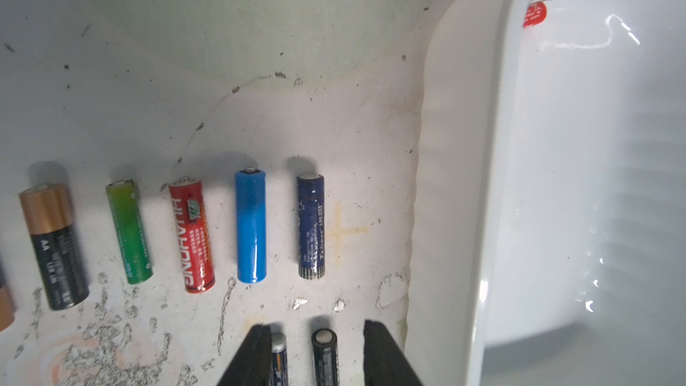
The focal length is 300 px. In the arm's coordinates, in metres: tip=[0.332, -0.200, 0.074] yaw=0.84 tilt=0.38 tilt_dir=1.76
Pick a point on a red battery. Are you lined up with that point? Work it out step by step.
Red battery: pixel (187, 198)
Going straight down, the gripper lands at: (290, 238)
Gap right in the picture ≈ -0.045 m
Gap up in the picture ≈ 0.027 m
Picture right, in the arm's axes = (cos(yaw), sin(yaw)) = (cos(0.84), sin(0.84)) = (0.667, 0.745)
Picture up, in the arm's axes = (-sin(yaw), cos(yaw)) = (-0.745, 0.667)
Move = gap right × picture right + gap up × picture up = -0.045 × (0.667, 0.745) + 0.027 × (-0.745, 0.667) = (-0.050, -0.016) m
Goal = tip + move = (0.332, -0.200) + (-0.050, -0.016) = (0.282, -0.216) m
Distance to move = √((-0.050)² + (-0.016)²) = 0.052 m
Lined up (within 0.02 m)? 0.052 ≥ 0.02, so no
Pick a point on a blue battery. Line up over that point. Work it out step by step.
Blue battery: pixel (250, 179)
Going straight down, the gripper lands at: (290, 238)
Gap right in the picture ≈ -0.019 m
Gap up in the picture ≈ 0.033 m
Picture right, in the arm's axes = (cos(yaw), sin(yaw)) = (cos(0.84), sin(0.84)) = (0.667, 0.745)
Picture up, in the arm's axes = (-sin(yaw), cos(yaw)) = (-0.745, 0.667)
Move = gap right × picture right + gap up × picture up = -0.019 × (0.667, 0.745) + 0.033 × (-0.745, 0.667) = (-0.037, 0.008) m
Goal = tip + move = (0.332, -0.200) + (-0.037, 0.008) = (0.295, -0.192) m
Distance to move = √((-0.037)² + 0.008²) = 0.038 m
Lined up to begin with (within 0.02 m)? 0.038 ≥ 0.02, so no
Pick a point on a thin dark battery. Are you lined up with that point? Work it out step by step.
Thin dark battery: pixel (324, 340)
Going straight down, the gripper lands at: (290, 238)
Gap right in the picture ≈ 0.016 m
Gap up in the picture ≈ -0.050 m
Picture right, in the arm's axes = (cos(yaw), sin(yaw)) = (cos(0.84), sin(0.84)) = (0.667, 0.745)
Picture up, in the arm's axes = (-sin(yaw), cos(yaw)) = (-0.745, 0.667)
Move = gap right × picture right + gap up × picture up = 0.016 × (0.667, 0.745) + (-0.050) × (-0.745, 0.667) = (0.048, -0.021) m
Goal = tip + move = (0.332, -0.200) + (0.048, -0.021) = (0.380, -0.221) m
Distance to move = √(0.048² + (-0.021)²) = 0.052 m
Lined up (within 0.02 m)? 0.052 ≥ 0.02, so no
